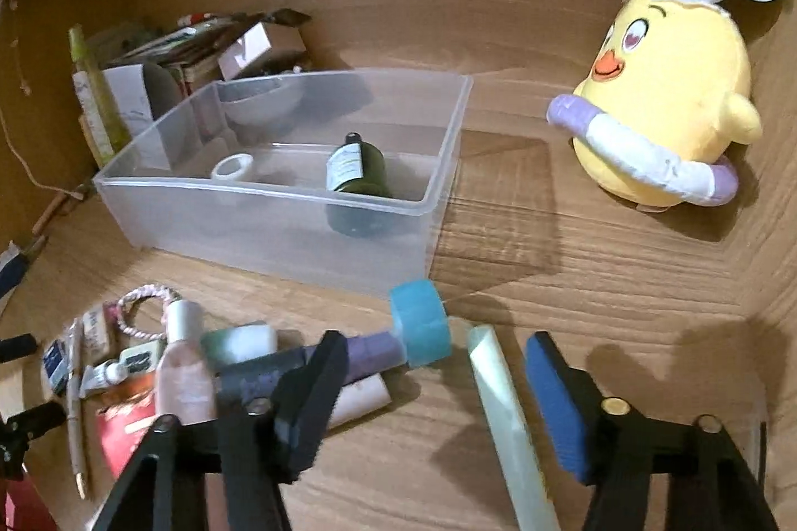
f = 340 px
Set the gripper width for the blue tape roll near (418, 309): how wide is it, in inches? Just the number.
0.9
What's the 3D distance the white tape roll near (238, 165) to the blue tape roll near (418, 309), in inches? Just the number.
8.1
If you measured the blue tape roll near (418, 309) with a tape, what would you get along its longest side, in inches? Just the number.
1.4
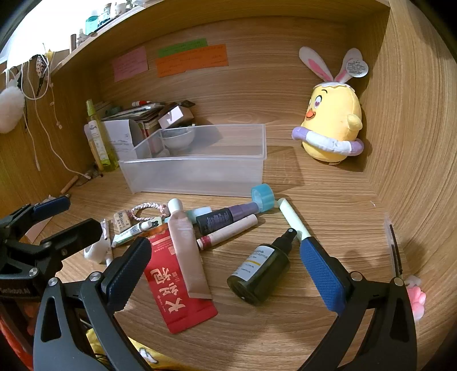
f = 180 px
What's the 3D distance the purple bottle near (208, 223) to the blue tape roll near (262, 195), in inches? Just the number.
3.2
